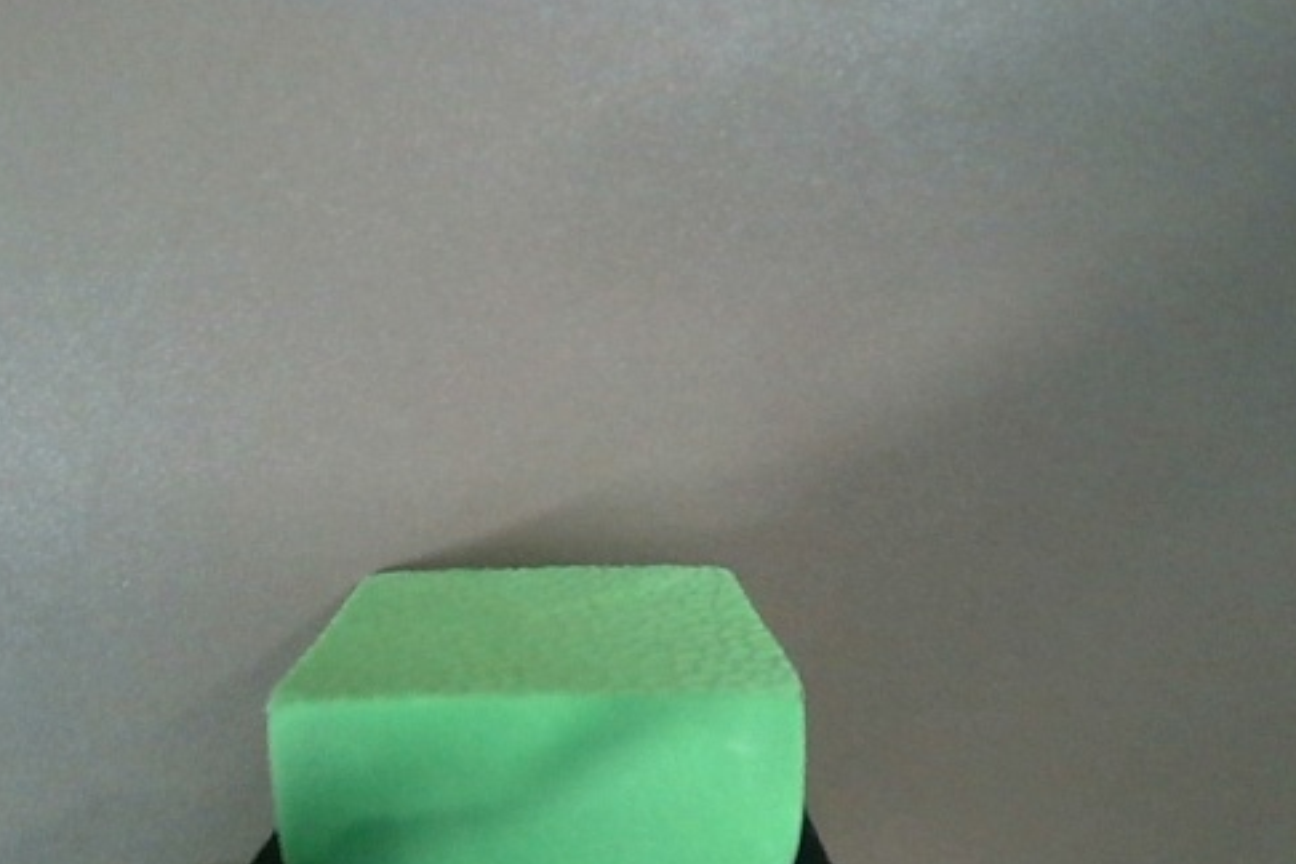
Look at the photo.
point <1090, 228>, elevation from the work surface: 0mm
